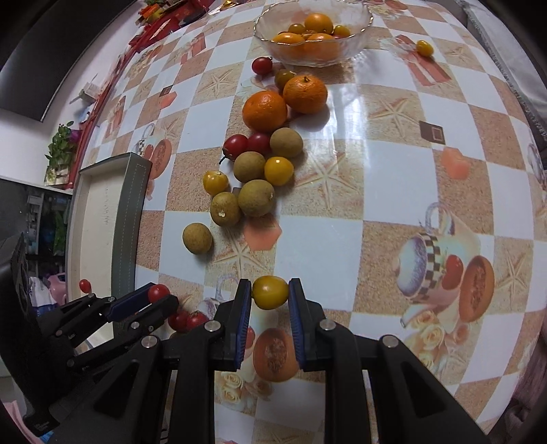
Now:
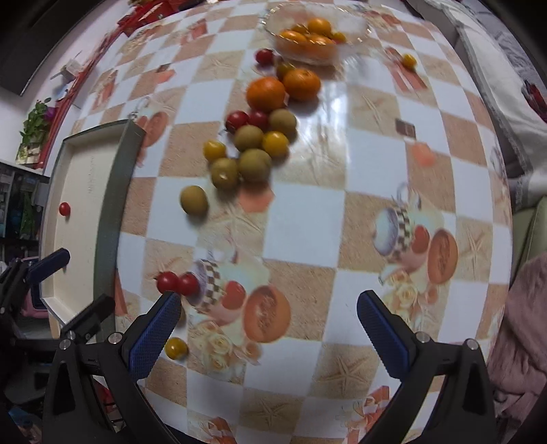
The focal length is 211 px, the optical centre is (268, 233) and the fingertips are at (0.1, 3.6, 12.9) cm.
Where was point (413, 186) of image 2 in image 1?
[444, 206]
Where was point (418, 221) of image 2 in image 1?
[451, 250]
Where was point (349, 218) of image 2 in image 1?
[367, 253]
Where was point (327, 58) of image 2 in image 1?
[331, 57]
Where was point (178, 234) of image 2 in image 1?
[188, 271]
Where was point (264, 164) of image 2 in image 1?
[265, 196]
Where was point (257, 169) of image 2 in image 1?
[257, 204]
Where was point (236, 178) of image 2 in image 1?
[238, 213]
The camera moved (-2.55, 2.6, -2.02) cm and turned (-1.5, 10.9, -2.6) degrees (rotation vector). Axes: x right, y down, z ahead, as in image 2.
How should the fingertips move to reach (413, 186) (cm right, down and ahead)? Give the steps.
Match in image 1: (444, 206)
Lens distortion: too large to triangulate
Depth by eye ≈ 16.1 cm
Right of the camera ≈ 13.6 cm
Down from the camera ≈ -4.4 cm
Offset = (right, down, depth) − fingertips = (13.6, -4.4, 16.1) − (0.1, 3.6, 12.9) = (13.5, -8.0, 3.2) cm
Is that point where the fingertips would close? no
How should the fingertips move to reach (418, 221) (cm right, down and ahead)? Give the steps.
Match in image 1: (451, 250)
Lens distortion: too large to triangulate
Depth by eye ≈ 15.7 cm
Right of the camera ≈ 13.7 cm
Down from the camera ≈ -1.1 cm
Offset = (right, down, depth) − fingertips = (13.7, -1.1, 15.7) − (0.1, 3.6, 12.9) = (13.6, -4.7, 2.8) cm
Is that point where the fingertips would close? no
